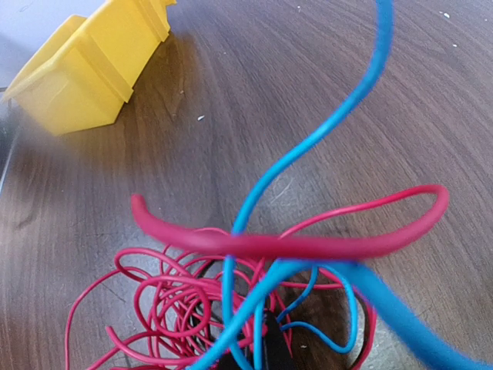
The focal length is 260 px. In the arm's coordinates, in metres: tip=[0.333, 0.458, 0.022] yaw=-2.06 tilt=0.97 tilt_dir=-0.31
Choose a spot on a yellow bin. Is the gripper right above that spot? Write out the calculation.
Yellow bin: pixel (85, 69)
Spot straight below the gripper: (260, 323)
Error right in the picture ≈ -0.112 m
Error up in the picture ≈ 0.150 m
Picture right, in the arm's axes = (cos(yaw), sin(yaw)) = (cos(-2.06), sin(-2.06)) = (-0.470, -0.883)
Picture up, in the arm's axes = (-sin(yaw), cos(yaw)) = (0.883, -0.470)
Move = error right × picture right + error up × picture up = -0.112 × (-0.470, -0.883) + 0.150 × (0.883, -0.470) = (0.185, 0.028) m
Target = tip + move = (0.333, 0.458) + (0.185, 0.028) = (0.518, 0.486) m
Length of the move = √(0.185² + 0.028²) = 0.187 m
Lined up (within 0.02 m)? 0.187 ≥ 0.02, so no
